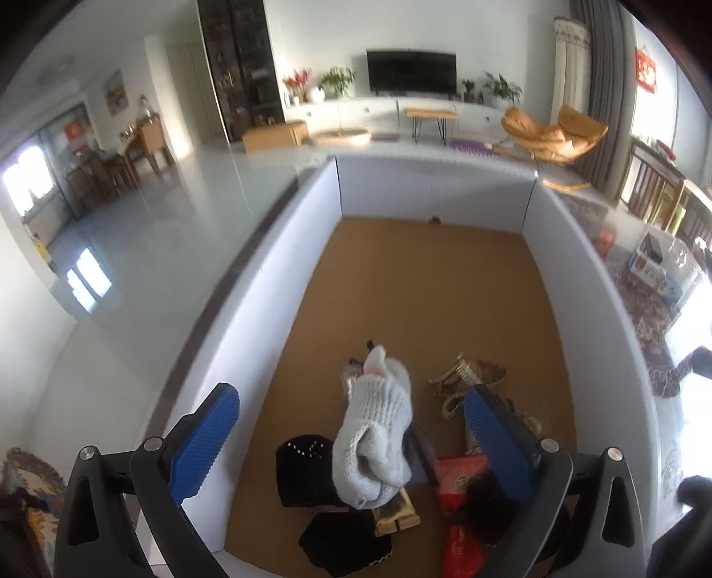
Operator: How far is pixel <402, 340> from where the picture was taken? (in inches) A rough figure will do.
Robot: 10 inches
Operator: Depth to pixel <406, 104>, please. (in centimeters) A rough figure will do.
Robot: 211 centimeters
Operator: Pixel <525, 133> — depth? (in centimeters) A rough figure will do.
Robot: 140 centimeters
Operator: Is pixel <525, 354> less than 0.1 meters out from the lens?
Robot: no
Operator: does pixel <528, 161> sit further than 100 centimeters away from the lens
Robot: yes
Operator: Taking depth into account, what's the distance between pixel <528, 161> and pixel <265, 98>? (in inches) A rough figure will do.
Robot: 109 inches
